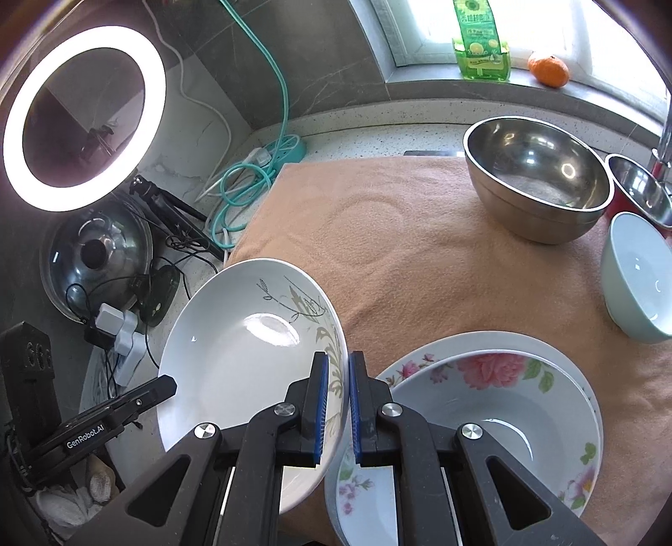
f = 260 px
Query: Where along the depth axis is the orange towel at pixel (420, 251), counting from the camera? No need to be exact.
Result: 0.23 meters.
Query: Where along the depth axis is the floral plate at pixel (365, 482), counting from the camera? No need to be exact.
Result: 0.14 meters.
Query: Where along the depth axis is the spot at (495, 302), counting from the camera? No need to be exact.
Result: 0.18 meters.
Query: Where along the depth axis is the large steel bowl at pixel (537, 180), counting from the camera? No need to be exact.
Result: 0.18 meters.
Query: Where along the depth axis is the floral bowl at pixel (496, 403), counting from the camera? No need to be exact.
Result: 0.14 meters.
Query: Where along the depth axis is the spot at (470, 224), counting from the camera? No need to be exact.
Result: 0.22 meters.
